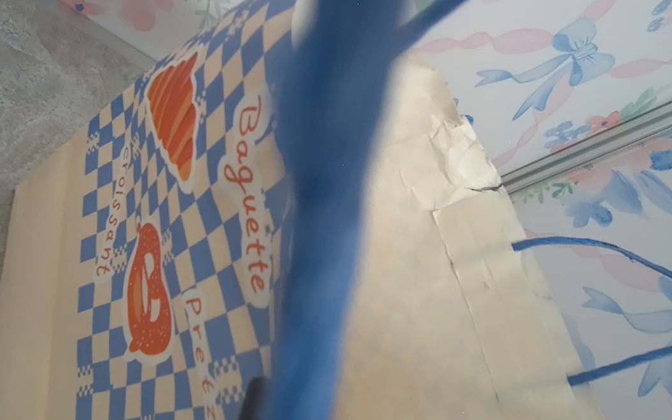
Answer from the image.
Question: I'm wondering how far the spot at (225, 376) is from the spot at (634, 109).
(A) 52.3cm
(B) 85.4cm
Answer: B

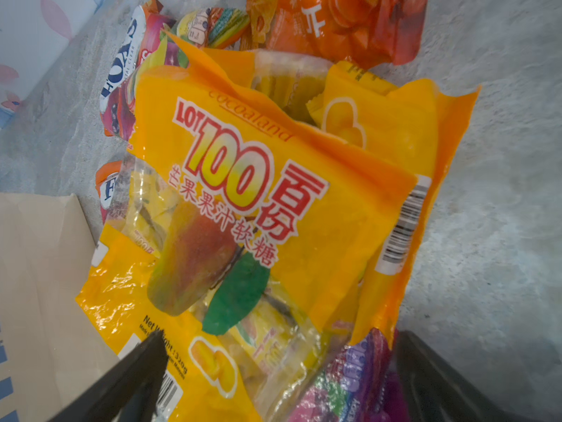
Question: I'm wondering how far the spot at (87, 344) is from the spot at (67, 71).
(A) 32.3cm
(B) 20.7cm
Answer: A

